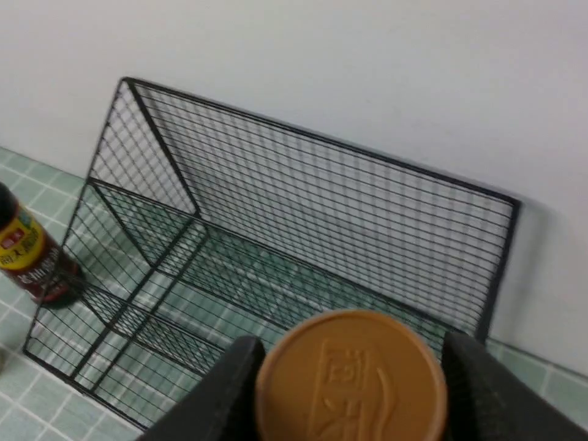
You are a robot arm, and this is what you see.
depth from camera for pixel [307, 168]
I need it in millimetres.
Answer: 506 millimetres
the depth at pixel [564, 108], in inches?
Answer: 12.1 inches
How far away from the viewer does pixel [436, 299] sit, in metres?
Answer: 0.571 metres
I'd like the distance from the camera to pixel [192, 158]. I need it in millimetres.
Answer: 600 millimetres
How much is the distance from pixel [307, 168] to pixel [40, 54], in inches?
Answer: 11.6 inches
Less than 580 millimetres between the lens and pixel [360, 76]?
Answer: yep
